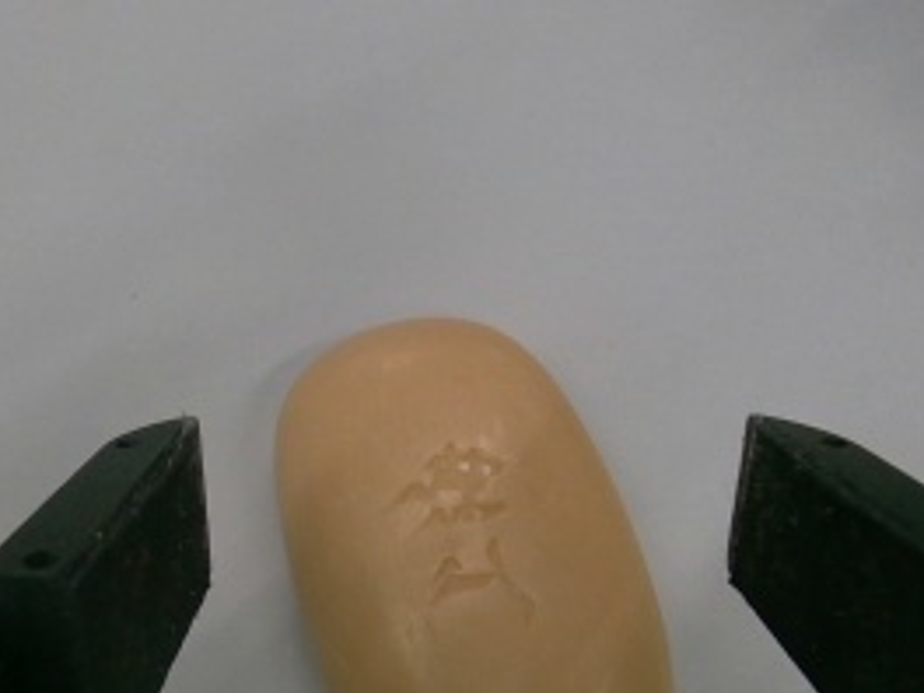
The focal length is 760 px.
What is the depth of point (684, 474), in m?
0.155
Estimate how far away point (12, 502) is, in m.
0.148
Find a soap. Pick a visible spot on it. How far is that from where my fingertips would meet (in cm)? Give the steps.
Where the fingertips would meet: pixel (457, 470), depth ≈ 11.4 cm
Soap: pixel (470, 575), depth ≈ 11.8 cm
Ahead = object depth - fingertip depth = 11.8 - 11.4 = 0.4 cm
Right of the fingertips ≈ 0.3 cm
Down from the fingertips ≈ 1.7 cm
Straight-line distance = sqrt(ahead^2 + right^2 + down^2) = sqrt(0.4^2 + 0.3^2 + 1.7^2) = 1.8 cm
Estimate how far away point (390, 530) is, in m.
0.122
